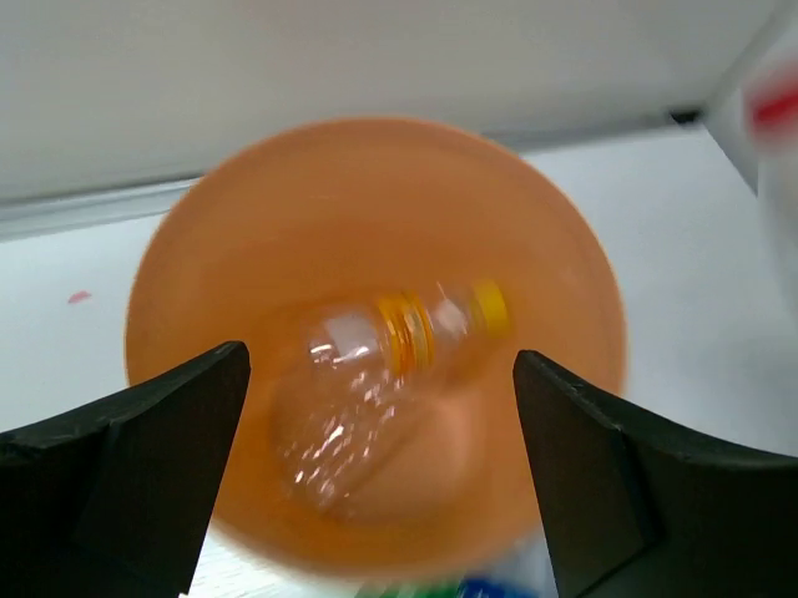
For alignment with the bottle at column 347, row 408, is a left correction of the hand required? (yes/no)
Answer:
Yes.
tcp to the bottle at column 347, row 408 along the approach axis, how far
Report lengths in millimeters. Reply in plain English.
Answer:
The bottle at column 347, row 408: 98 mm.
